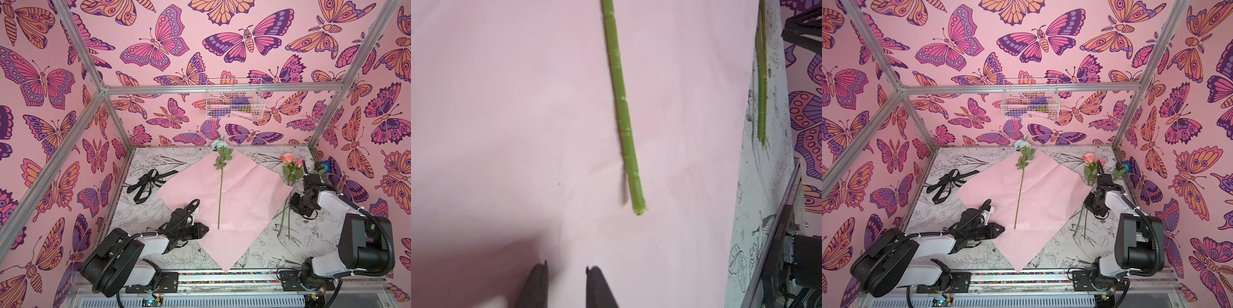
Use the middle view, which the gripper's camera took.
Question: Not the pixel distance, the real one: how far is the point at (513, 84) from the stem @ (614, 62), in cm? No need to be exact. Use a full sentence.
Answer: The vector from the point at (513, 84) to the stem @ (614, 62) has a length of 5 cm.

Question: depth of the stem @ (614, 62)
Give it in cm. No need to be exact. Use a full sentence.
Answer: The depth of the stem @ (614, 62) is 12 cm.

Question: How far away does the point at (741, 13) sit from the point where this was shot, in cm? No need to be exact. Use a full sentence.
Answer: The point at (741, 13) appears at a camera distance of 31 cm.

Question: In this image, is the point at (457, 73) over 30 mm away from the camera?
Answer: yep

